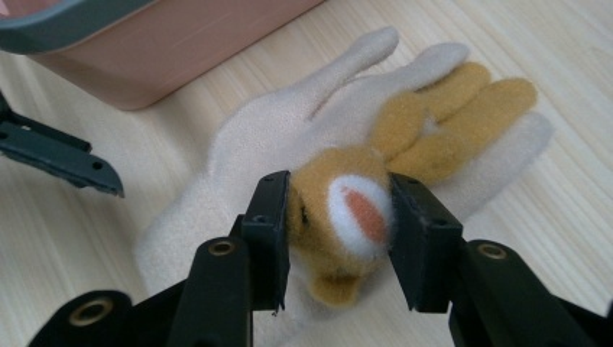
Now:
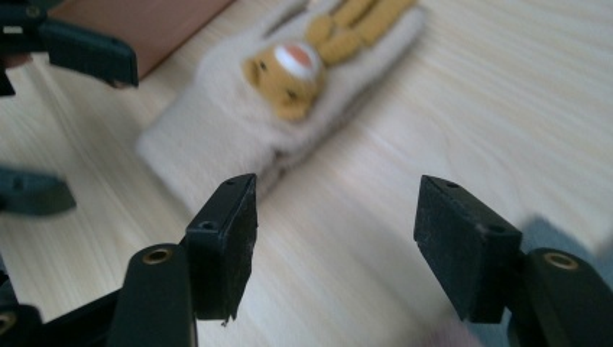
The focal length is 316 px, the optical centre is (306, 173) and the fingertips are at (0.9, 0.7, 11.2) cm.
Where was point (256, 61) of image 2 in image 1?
[295, 197]
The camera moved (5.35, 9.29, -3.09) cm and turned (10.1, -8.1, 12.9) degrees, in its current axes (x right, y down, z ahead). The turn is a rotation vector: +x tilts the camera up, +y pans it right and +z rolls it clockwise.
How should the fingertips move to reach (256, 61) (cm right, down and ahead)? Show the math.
Same point in image 1: (295, 197)
Lens distortion: small
With the camera's turn undone = (295, 197) rotated by (-10.1, 8.1, -12.9) degrees = (352, 251)
Shift in y = 251 - 61 = 190 px
Pixels from centre = 251 - 173 = 78 px
Depth = (focal length · move down - pixels from centre · move ahead) / shift = (316 · 9.29 - 78 · (-3.09)) / 190 = (2935.64 - (-241.02)) / 190 = 3176.66 / 190 = 16.7 cm
Right of the camera = (x - centre x) · depth / focal length = (256 - 306) · 16.7 / 316 = -2.6 cm
Down from the camera = (y - centre y) · depth / focal length = (61 - 173) · 16.7 / 316 = -5.9 cm
From the fingertips = (right, down, depth) - fingertips = (-2.6, -5.9, 16.7) - (0.9, 0.7, 11.2) = (-3.5, -6.6, 5.5) cm
Between the fingers? no
